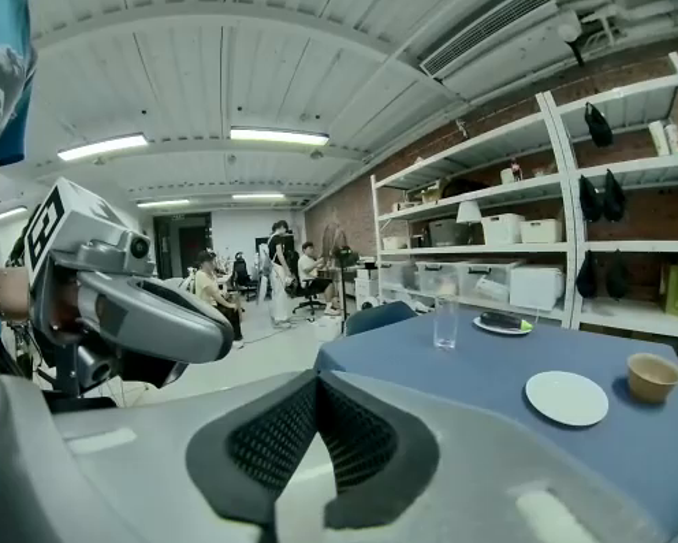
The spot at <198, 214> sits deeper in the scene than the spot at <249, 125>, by 2.4 m.
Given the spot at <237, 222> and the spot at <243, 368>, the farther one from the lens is the spot at <237, 222>.
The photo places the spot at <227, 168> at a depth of 3.5 m.
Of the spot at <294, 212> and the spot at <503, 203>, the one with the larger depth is the spot at <294, 212>.
